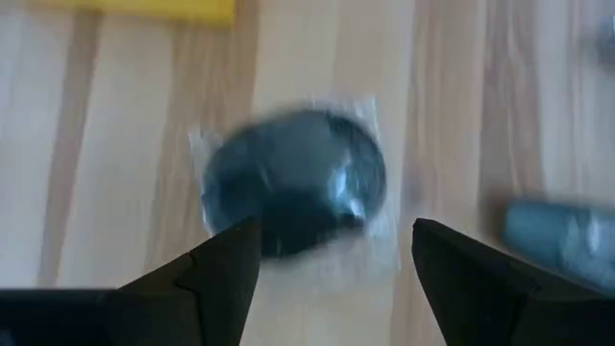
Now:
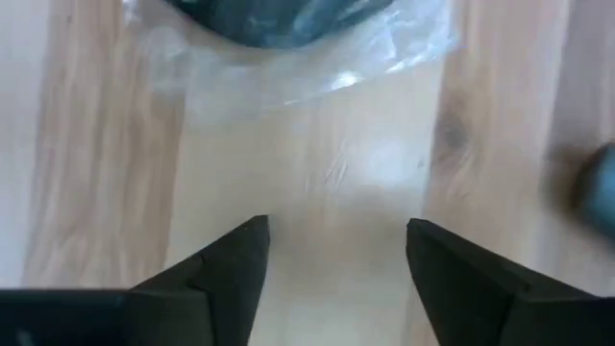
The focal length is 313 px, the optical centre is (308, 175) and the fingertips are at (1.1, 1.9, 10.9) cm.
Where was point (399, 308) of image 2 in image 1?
[384, 316]
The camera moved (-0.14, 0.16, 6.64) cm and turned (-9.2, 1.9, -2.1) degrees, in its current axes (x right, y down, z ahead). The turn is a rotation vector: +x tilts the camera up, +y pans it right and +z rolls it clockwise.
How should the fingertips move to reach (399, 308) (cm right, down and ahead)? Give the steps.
Same point in image 1: (384, 316)
Lens distortion: small
Corrected for the turn = (384, 316) rotated by (9.2, -1.9, 2.1) degrees = (365, 261)
Shift in y = 261 − 308 = -47 px
Pixels from centre = 261 − 175 = 86 px
Depth = (focal length × move down − pixels from centre × move ahead) / shift = (313 × 0.16 − 86 × 6.64) / (-47) = (50.08 − 571.04) / (-47) = -520.96 / (-47) = 11.1 cm
Right of the camera = (x − centre x) × depth / focal length = (399 − 308) × 11.1 / 313 = 3.2 cm
Down from the camera = (y − centre y) × depth / focal length = (308 − 175) × 11.1 / 313 = 4.7 cm
Offset = (right, down, depth) − fingertips = (3.2, 4.7, 11.1) − (1.1, 1.9, 10.9) = (2.1, 2.8, 0.2) cm
Between the fingers? no
